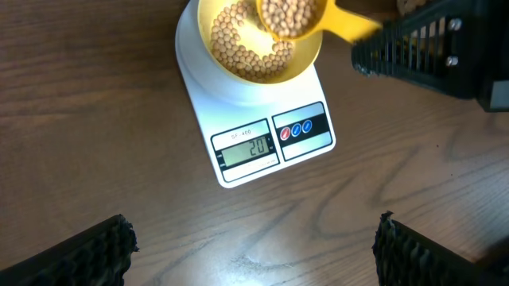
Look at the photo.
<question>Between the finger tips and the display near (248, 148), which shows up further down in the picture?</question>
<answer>the finger tips</answer>
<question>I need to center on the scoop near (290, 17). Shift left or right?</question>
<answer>right</answer>
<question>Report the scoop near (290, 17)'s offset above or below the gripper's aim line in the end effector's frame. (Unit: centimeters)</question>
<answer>up 7.2 centimeters</answer>
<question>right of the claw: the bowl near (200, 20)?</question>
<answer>no</answer>
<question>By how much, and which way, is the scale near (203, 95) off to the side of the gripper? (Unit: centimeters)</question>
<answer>left 5.7 centimeters</answer>
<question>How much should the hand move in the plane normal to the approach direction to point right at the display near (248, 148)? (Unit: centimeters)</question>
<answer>left 0.9 centimeters / down 6.1 centimeters</answer>
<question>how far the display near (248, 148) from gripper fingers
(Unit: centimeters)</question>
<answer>19.7 centimeters</answer>
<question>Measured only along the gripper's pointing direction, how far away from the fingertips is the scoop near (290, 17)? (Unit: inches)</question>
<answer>6.3 inches</answer>
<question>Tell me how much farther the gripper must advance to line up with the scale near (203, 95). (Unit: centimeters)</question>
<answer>20.0 centimeters</answer>
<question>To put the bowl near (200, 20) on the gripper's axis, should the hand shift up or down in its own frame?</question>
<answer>up</answer>
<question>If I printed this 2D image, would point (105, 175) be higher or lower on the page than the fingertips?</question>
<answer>higher</answer>
